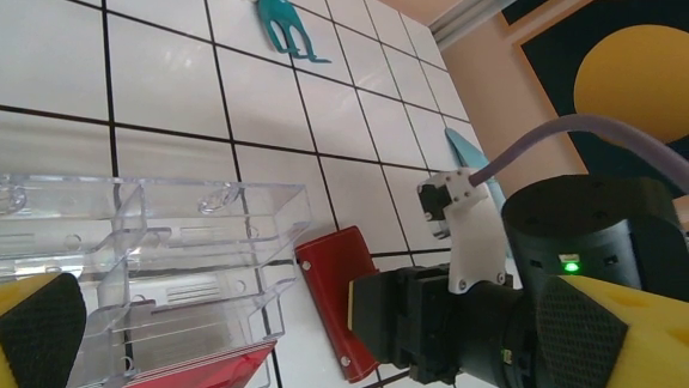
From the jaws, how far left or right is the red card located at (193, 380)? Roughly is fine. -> left 6 centimeters
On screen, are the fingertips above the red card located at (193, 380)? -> yes
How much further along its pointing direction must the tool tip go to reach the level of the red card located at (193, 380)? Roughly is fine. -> 8 centimeters
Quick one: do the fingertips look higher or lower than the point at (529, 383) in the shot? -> higher
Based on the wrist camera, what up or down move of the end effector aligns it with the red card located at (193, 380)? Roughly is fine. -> down 14 centimeters
